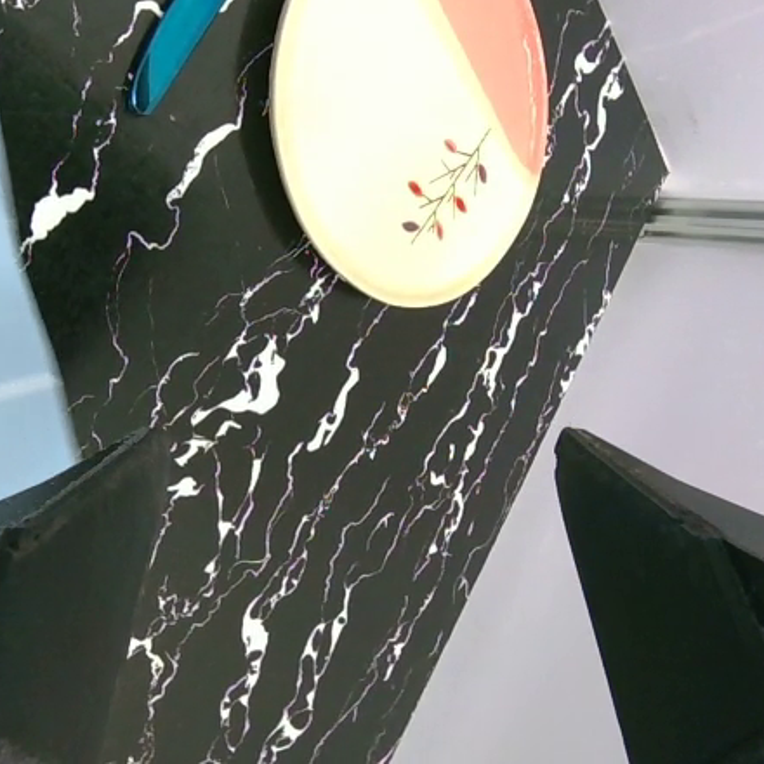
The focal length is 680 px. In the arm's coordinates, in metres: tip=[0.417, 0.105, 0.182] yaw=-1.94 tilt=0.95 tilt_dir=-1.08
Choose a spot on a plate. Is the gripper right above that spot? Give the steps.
Plate: at (412, 87)
Where the gripper would land: (75, 341)
Gap right in the picture ~ 0.181 m
Gap up in the picture ~ 0.115 m
Picture right, in the arm's axes = (cos(yaw), sin(yaw)) = (cos(-1.94), sin(-1.94)) = (-0.361, -0.933)
Picture up, in the arm's axes = (-sin(yaw), cos(yaw)) = (0.933, -0.361)
Move = gap right * picture right + gap up * picture up = 0.181 * (-0.361, -0.933) + 0.115 * (0.933, -0.361) = (0.042, -0.210) m
New position = tip + move = (0.417, 0.105) + (0.042, -0.210) = (0.459, -0.105) m
Distance to move = sqrt(0.042**2 + (-0.210)**2) = 0.214 m
Lined up (within 0.02 m)? 0.214 >= 0.02, so no
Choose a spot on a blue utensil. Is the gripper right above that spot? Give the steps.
Blue utensil: at (198, 0)
Where the gripper would land: (75, 341)
Gap right in the picture ~ 0.057 m
Gap up in the picture ~ 0.136 m
Picture right, in the arm's axes = (cos(yaw), sin(yaw)) = (cos(-1.94), sin(-1.94)) = (-0.361, -0.933)
Picture up, in the arm's axes = (-sin(yaw), cos(yaw)) = (0.933, -0.361)
Move = gap right * picture right + gap up * picture up = 0.057 * (-0.361, -0.933) + 0.136 * (0.933, -0.361) = (0.106, -0.102) m
New position = tip + move = (0.417, 0.105) + (0.106, -0.102) = (0.523, 0.003) m
Distance to move = sqrt(0.106**2 + (-0.102)**2) = 0.147 m
Lined up (within 0.02 m)? 0.147 >= 0.02, so no
